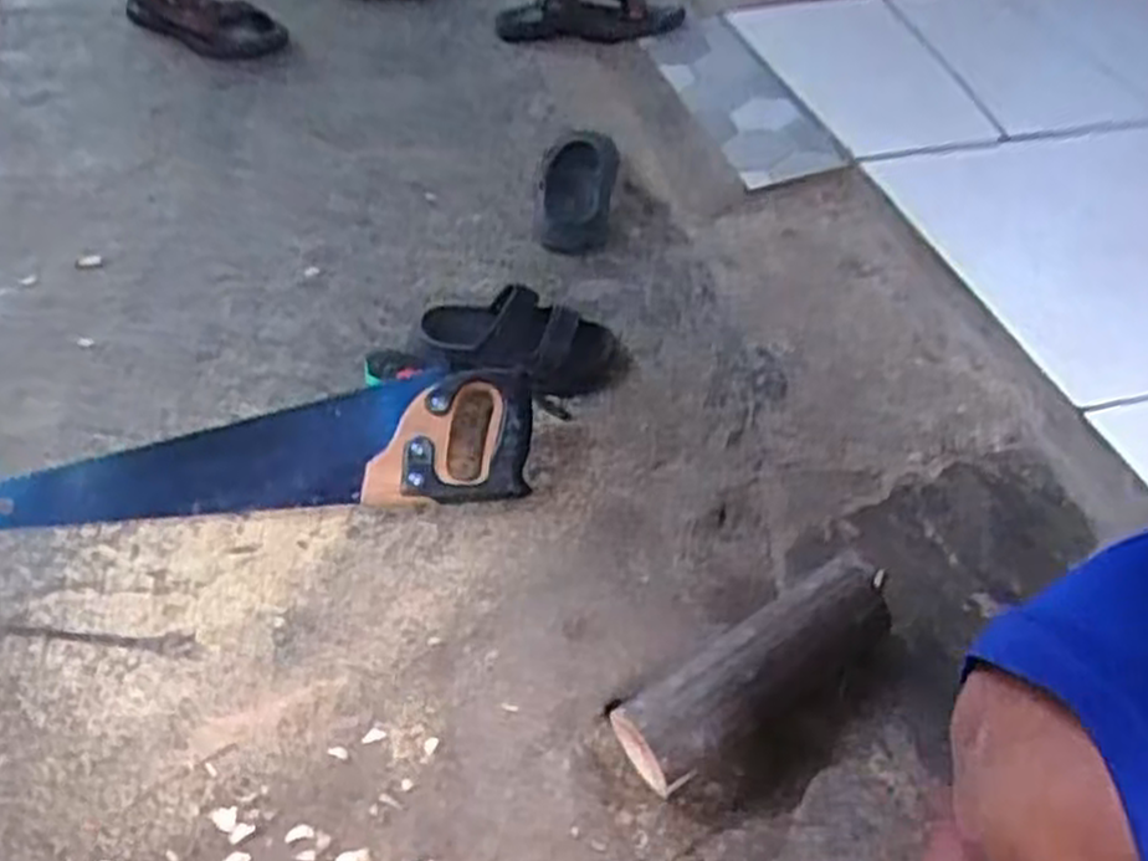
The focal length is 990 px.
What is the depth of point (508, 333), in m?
0.903
